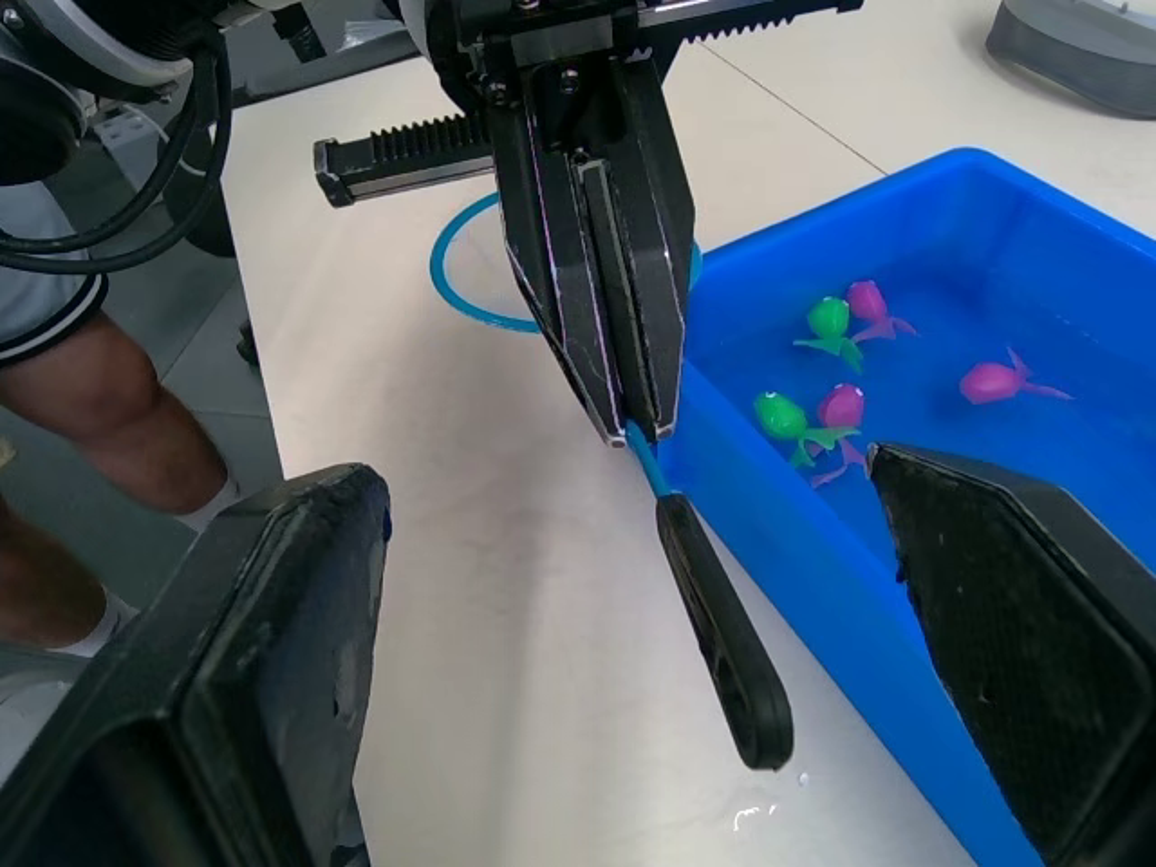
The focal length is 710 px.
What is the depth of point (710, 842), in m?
0.223
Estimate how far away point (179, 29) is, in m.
0.230
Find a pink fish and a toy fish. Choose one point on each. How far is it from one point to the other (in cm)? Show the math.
Pink fish: pixel (864, 298), depth ≈ 31.5 cm
Toy fish: pixel (828, 320), depth ≈ 30.8 cm
Offset across the image ≈ 2.1 cm
Depth offset = 31.5 - 30.8 = 0.7 cm
Straight-line distance = sqrt(offset across the image^2 + depth offset^2) = sqrt(2.1^2 + 0.7^2) = 2.2 cm
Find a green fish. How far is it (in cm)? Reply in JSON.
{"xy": [781, 416], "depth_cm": 28.6}
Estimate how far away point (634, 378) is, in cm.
12.6
